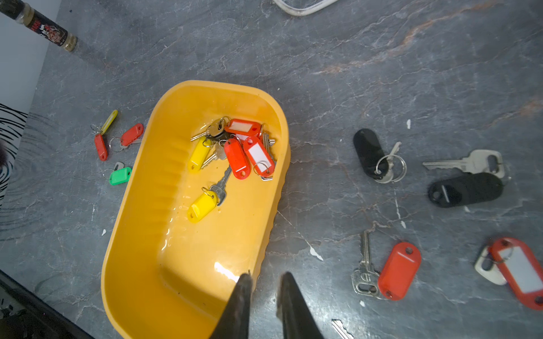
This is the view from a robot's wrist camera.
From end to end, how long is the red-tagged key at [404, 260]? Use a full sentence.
The overall length of the red-tagged key at [404, 260] works out to 4.9 centimeters.
